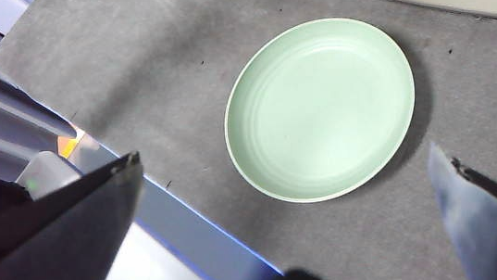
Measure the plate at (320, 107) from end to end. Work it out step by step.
Real size ≈ 19.8 cm
Edge pixels: (248, 182), (392, 38)
Size in the image = √((392 - 248)² + (182 - 38)²) = 204 px
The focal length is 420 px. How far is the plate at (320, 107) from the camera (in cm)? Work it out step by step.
Depth = focal length × real size / size in the image = 420 × 19.8 / 204 = 40.8 cm
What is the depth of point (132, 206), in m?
0.12
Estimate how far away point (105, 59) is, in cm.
62.7
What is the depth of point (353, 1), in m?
0.48
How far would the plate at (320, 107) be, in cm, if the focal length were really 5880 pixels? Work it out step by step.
Depth = focal length × real size / size in the image = 5880 × 19.8 / 204 = 570.7 cm
